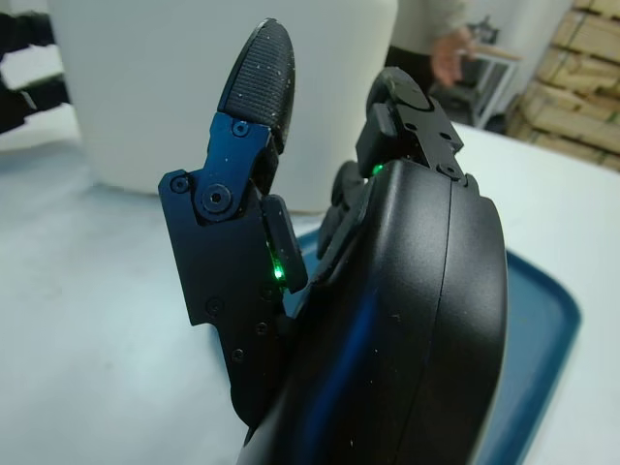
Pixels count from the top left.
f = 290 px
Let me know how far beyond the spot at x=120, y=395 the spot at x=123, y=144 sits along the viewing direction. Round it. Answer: 8 cm
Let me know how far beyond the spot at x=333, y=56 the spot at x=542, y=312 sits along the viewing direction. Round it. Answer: 4 cm
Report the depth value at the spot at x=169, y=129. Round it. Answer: 21 cm
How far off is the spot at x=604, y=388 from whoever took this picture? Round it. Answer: 18 cm
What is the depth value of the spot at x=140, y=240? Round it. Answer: 22 cm
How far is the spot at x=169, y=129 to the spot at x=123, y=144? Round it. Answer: 4 cm
